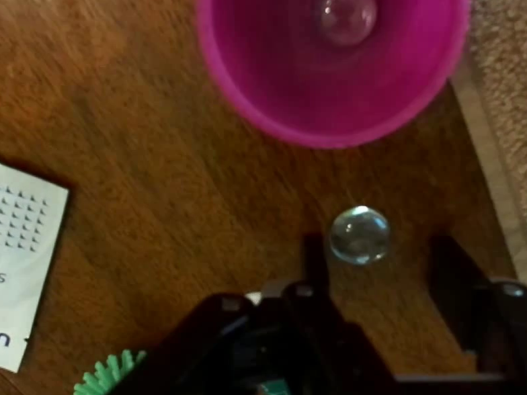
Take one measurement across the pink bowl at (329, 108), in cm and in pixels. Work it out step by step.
Physical span ≈ 5.7 cm
Opposite edges: (203, 52), (460, 52)
Span in the image = 460 - 203 = 257 px
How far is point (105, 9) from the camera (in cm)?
13.8
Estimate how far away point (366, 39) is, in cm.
13.7
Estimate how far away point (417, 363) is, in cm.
18.7
